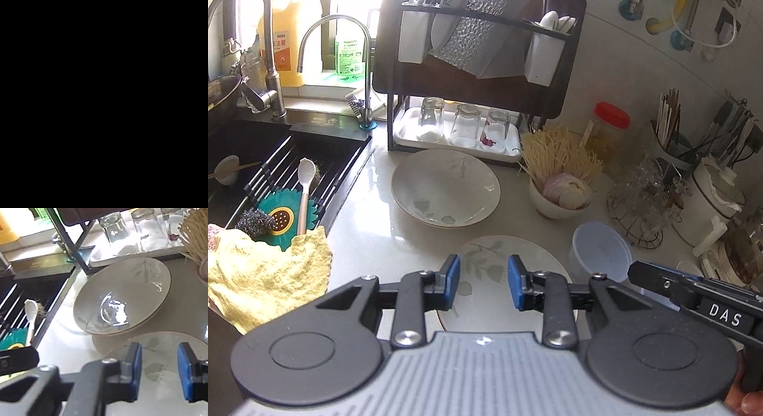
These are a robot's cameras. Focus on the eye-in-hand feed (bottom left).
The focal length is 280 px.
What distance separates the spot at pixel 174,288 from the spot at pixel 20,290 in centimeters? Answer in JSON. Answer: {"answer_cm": 50.3}
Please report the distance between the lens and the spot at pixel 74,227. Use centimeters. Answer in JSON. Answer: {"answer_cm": 72.9}
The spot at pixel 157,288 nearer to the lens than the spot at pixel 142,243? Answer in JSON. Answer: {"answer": true}
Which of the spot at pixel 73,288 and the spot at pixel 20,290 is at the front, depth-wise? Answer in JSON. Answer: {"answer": "spot at pixel 73,288"}
